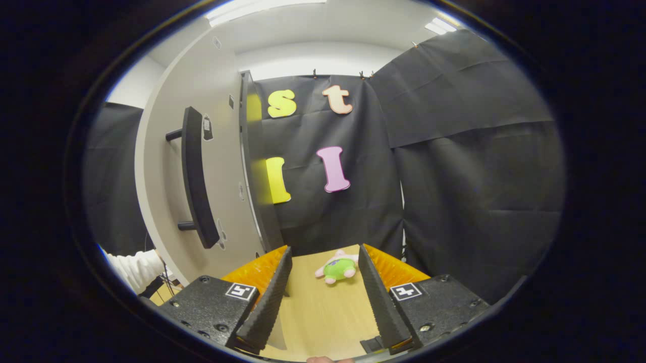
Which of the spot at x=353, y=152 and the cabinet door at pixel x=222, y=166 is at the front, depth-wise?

the cabinet door at pixel x=222, y=166

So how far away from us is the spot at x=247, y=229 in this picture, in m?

approx. 0.333 metres

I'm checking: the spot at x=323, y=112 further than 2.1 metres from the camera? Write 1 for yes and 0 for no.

0

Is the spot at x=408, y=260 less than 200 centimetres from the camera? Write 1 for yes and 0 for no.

1

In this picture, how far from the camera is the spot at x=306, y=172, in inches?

approx. 36.8 inches

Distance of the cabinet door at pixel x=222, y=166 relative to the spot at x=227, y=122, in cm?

approx. 12.9 centimetres

